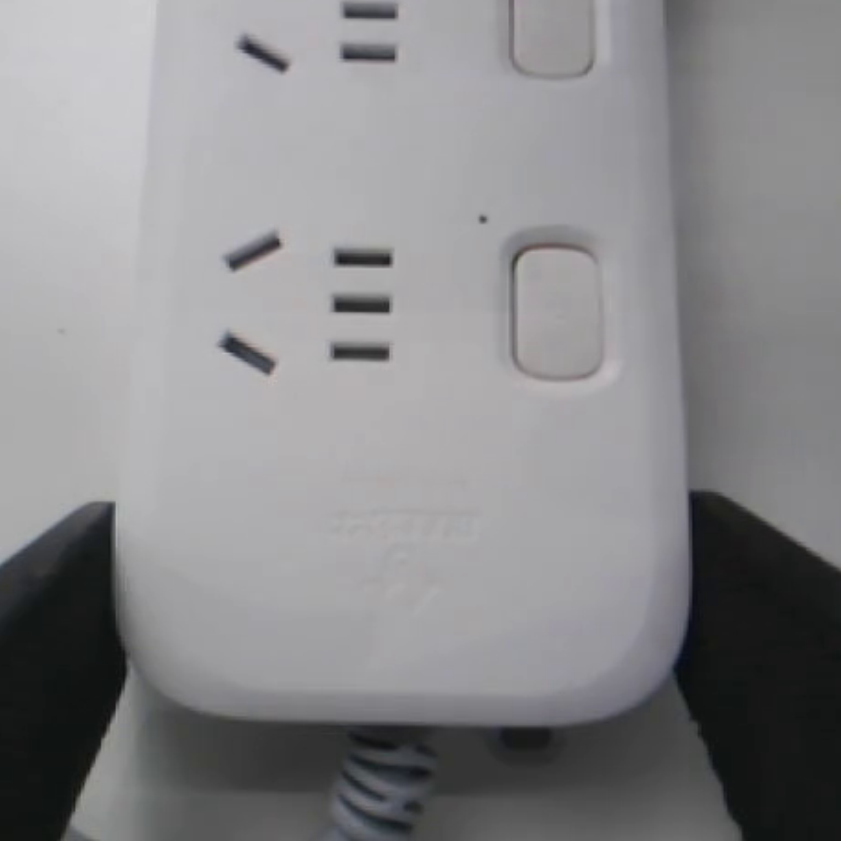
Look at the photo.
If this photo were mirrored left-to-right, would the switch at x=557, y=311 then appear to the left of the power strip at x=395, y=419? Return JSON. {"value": "yes"}
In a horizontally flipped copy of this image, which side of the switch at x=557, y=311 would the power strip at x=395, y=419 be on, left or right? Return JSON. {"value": "right"}
